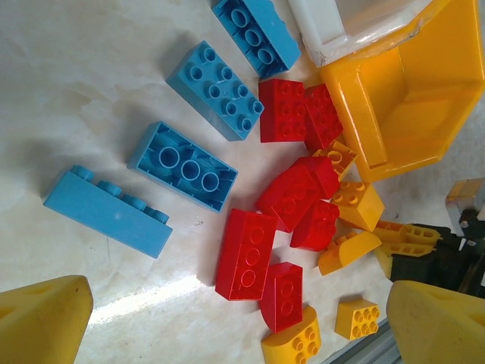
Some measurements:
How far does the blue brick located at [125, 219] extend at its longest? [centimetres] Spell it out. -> six centimetres
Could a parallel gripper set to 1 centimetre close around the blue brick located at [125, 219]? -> no
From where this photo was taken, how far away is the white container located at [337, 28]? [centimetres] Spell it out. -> twenty-three centimetres
